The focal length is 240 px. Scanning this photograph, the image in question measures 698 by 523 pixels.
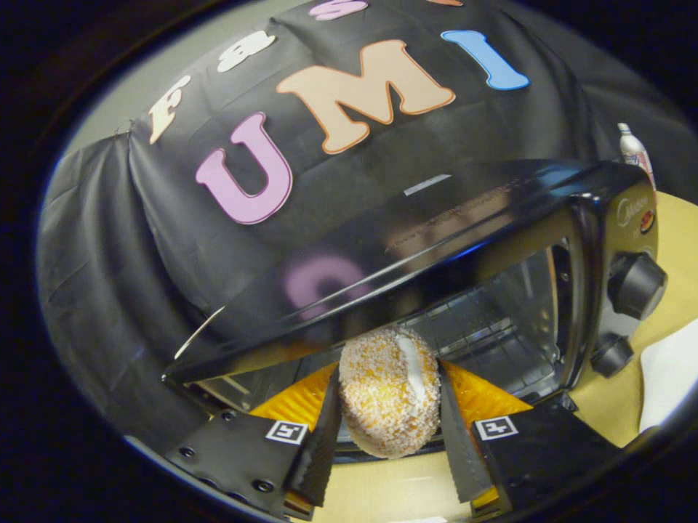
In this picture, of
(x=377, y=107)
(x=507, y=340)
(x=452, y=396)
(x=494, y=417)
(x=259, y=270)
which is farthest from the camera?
(x=259, y=270)

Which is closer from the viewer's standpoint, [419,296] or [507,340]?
[419,296]

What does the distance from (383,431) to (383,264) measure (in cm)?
9.0

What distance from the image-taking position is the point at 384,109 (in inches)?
17.21

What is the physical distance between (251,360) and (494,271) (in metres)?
0.102

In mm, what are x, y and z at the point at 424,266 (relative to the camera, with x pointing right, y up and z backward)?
(22, -2, -67)

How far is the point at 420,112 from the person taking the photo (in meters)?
0.428

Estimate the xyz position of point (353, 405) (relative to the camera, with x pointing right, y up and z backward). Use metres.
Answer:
(-0.001, -0.080, -0.096)

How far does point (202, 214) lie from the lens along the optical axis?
2.062 feet

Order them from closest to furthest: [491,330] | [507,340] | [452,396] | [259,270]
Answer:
1. [452,396]
2. [507,340]
3. [491,330]
4. [259,270]

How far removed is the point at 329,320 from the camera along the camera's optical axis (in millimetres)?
76

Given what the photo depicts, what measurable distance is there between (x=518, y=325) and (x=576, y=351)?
3.70 inches

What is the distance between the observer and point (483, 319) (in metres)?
0.210

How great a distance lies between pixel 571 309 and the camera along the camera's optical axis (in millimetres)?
72

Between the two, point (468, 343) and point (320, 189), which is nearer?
point (468, 343)

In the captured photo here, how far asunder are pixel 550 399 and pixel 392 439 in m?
0.130

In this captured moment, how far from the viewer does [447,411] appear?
0.252 feet

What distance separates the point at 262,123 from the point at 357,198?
35.6 cm

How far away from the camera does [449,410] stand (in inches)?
2.95

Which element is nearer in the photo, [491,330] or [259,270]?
[491,330]

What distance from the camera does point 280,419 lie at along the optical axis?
7.3cm

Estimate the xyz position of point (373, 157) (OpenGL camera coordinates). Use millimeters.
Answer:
(46, 275, -498)

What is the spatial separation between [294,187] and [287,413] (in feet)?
1.861
